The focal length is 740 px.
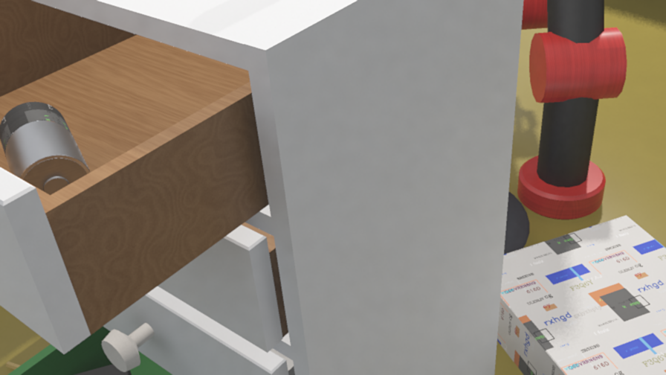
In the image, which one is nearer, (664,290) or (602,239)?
(664,290)

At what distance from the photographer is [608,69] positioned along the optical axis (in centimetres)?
78.1

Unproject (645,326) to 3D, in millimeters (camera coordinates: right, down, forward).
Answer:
(278, 123, 657)

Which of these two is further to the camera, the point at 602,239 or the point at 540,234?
the point at 540,234

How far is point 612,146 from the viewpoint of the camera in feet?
3.29

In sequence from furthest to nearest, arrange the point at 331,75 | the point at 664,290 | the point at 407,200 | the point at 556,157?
1. the point at 556,157
2. the point at 664,290
3. the point at 407,200
4. the point at 331,75

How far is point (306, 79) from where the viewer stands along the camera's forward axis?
1.015 feet

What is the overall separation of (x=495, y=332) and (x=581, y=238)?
0.676ft

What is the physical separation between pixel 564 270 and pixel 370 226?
0.40 metres

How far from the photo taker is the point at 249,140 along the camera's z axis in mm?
323

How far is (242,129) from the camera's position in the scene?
0.32m

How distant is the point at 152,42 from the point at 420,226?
22.6 centimetres

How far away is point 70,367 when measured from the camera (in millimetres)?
572

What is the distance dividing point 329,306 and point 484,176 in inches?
6.32

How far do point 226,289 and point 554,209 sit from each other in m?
0.59

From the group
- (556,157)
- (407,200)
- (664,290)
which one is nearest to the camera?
(407,200)

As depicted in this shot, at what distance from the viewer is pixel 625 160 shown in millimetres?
975

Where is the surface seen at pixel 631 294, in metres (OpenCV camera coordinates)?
(0.279, 0.100, 0.690)

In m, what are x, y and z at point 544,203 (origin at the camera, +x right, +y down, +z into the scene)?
(0.251, 0.019, 0.876)

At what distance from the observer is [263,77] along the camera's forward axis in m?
0.29

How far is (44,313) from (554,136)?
2.260 ft

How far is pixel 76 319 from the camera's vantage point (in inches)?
10.86
